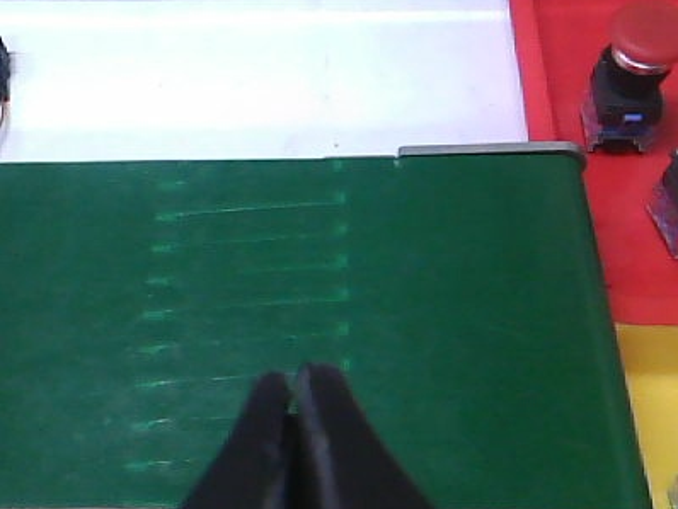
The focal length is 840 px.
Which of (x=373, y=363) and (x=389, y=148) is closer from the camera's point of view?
(x=373, y=363)

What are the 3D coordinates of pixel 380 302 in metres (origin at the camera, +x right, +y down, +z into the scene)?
(0.016, 0.018, 0.327)

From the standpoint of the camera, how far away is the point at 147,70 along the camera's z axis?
0.477m

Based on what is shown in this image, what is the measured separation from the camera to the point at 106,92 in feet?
1.534

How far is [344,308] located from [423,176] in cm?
6.9

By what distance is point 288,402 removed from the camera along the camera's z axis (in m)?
0.103

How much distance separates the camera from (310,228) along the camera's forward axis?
343 mm

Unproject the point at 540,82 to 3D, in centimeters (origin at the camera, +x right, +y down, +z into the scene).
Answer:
(10.2, -8.7, 42.7)

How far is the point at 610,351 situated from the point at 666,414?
0.246 feet

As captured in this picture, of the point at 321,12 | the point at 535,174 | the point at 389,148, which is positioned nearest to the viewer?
the point at 535,174

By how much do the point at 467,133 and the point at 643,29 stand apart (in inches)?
4.09

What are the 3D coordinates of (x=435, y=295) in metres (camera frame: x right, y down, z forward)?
(0.037, 0.016, 0.329)

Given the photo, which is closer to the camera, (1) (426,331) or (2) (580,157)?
(1) (426,331)

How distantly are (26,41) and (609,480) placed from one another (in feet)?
1.291

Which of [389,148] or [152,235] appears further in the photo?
[389,148]

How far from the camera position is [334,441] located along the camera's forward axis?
92 mm

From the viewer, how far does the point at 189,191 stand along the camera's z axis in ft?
1.150

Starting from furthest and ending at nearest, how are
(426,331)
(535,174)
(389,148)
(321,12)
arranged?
(321,12)
(389,148)
(535,174)
(426,331)

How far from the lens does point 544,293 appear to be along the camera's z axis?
0.329 metres

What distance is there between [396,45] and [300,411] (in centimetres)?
41.3

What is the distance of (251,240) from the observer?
340 millimetres

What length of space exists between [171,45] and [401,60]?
0.136m

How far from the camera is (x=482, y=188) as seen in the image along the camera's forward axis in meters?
0.351
